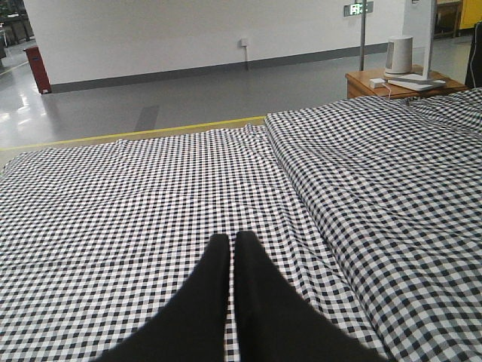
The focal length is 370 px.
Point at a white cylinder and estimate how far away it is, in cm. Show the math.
Position in the image: (399, 53)
Edges: (398, 73), (399, 36)
Span in pixels = sqrt((399 - 398)^2 + (73 - 36)^2) = 37 px
Physical span ≈ 17.6 cm
Distance = focal length * physical span / span in pixels = 370 * 17.6 / 37 = 176.0 cm
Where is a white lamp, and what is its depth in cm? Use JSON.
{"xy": [416, 82], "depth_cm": 171.0}
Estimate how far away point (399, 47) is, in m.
1.804
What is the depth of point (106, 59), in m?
4.425
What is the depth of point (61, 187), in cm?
118.6
